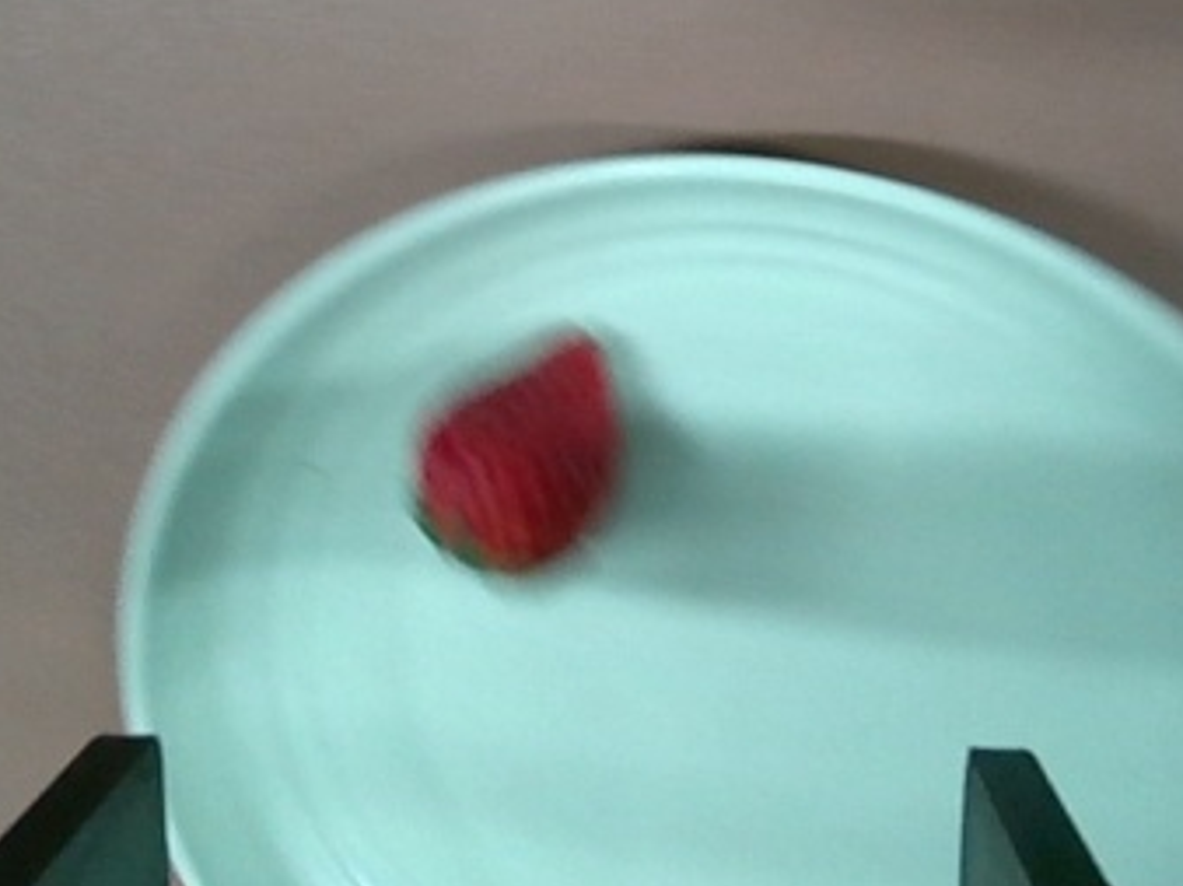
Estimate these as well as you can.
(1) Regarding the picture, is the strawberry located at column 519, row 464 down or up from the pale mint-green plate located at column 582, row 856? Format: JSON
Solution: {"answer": "up"}
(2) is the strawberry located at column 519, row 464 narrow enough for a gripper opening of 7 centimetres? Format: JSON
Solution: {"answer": true}
